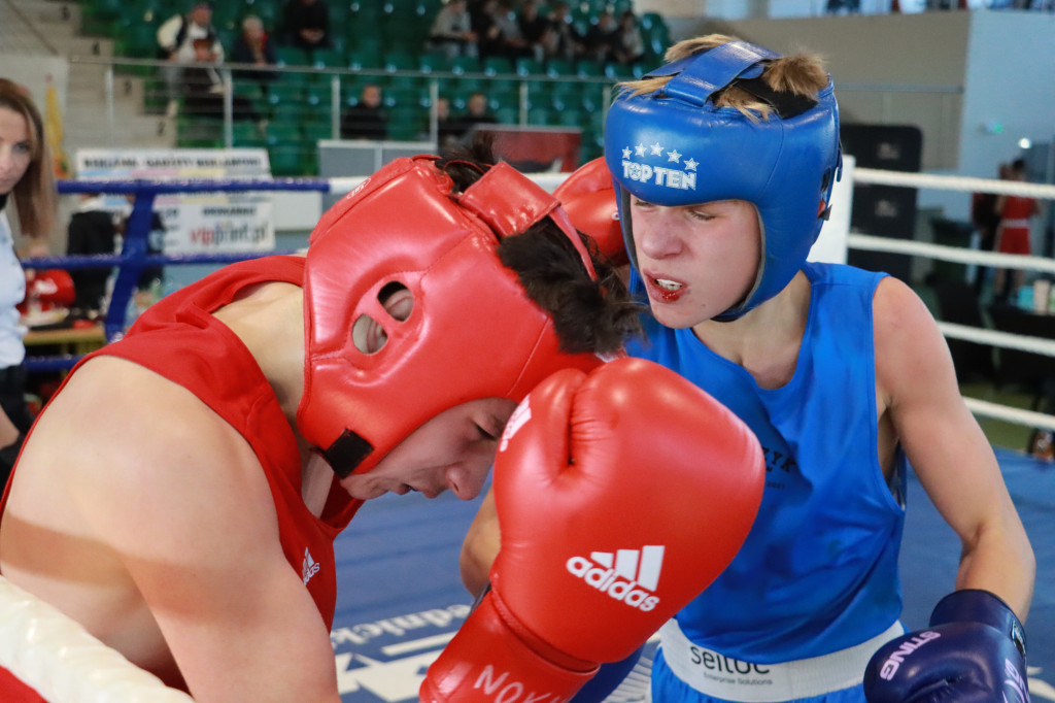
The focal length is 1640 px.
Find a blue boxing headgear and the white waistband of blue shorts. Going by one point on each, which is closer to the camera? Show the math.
Blue boxing headgear: at (729, 156), depth ≈ 160.1 cm
White waistband of blue shorts: at (767, 674), depth ≈ 176.3 cm
Depths: 160.1 < 176.3
Closer to the camera: blue boxing headgear
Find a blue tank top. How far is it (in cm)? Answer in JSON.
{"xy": [808, 486], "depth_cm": 173.1}
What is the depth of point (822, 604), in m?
1.75
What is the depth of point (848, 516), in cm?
172.7
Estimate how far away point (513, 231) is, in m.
1.51
